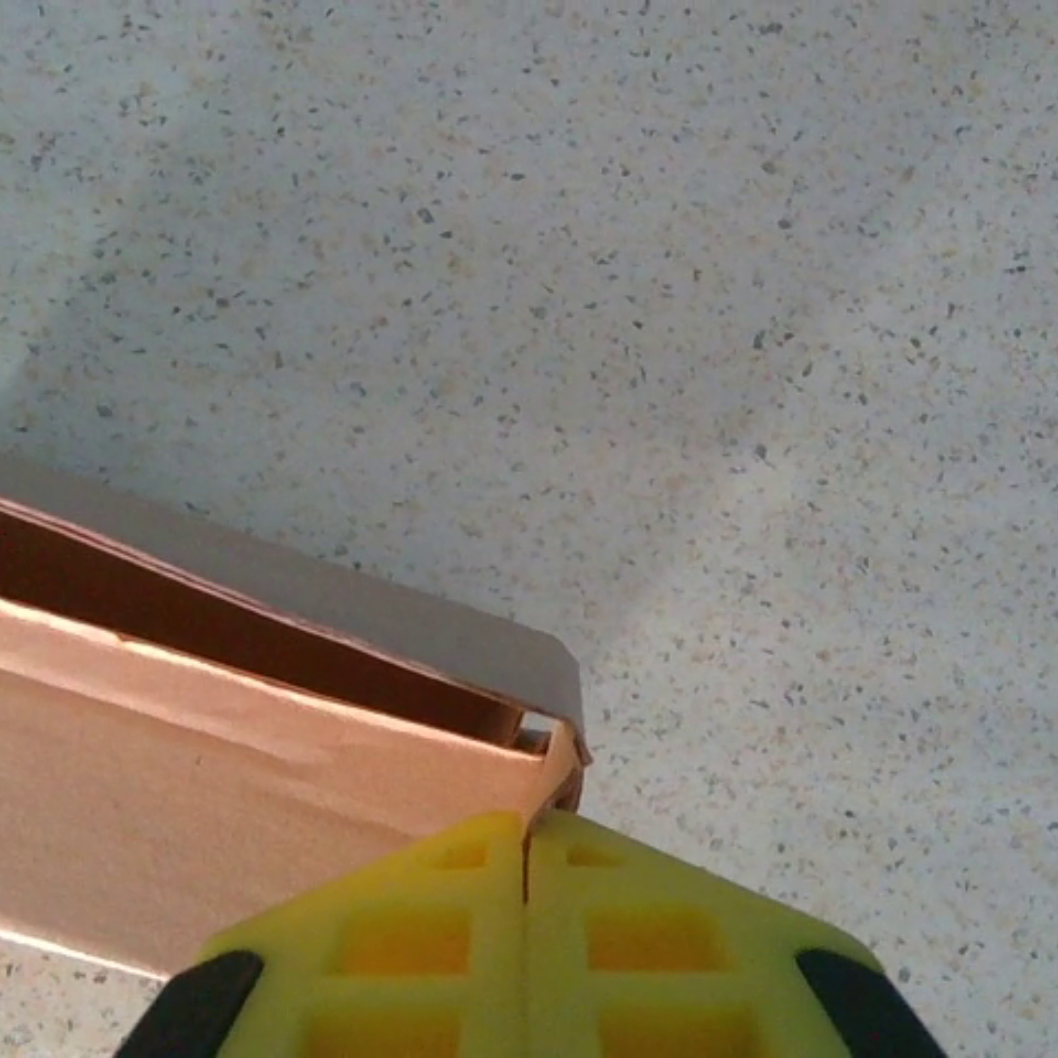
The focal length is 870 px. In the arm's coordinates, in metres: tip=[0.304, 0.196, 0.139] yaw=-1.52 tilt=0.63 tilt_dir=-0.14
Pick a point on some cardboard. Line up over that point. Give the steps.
Cardboard: at (109, 721)
Spot straight below the gripper: (455, 753)
Error right in the picture ≈ -0.048 m
Error up in the picture ≈ 0.014 m
Picture right, in the arm's axes = (cos(yaw), sin(yaw)) = (cos(-1.52), sin(-1.52)) = (0.051, -0.999)
Picture up, in the arm's axes = (-sin(yaw), cos(yaw)) = (0.999, 0.051)
Move = error right × picture right + error up × picture up = -0.048 × (0.051, -0.999) + 0.014 × (0.999, 0.051) = (0.012, 0.049) m
Goal = tip + move = (0.304, 0.196) + (0.012, 0.049) = (0.316, 0.245) m
Distance to move = √(0.012² + 0.049²) = 0.050 m
Lined up before moving (within 0.02 m)? 0.050 ≥ 0.02, so no
